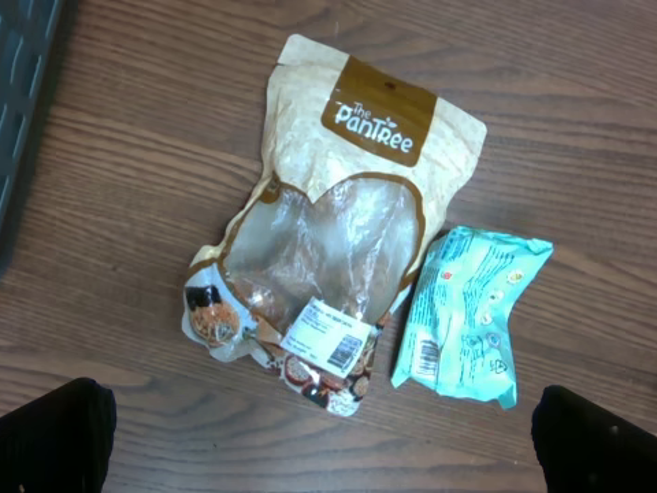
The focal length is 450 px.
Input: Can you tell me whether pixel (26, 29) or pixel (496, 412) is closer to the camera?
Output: pixel (26, 29)
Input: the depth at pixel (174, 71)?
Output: about 12.0 inches
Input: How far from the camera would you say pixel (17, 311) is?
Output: about 11.4 inches
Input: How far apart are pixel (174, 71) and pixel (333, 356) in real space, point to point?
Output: about 8.7 inches
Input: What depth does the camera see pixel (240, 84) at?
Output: about 12.2 inches
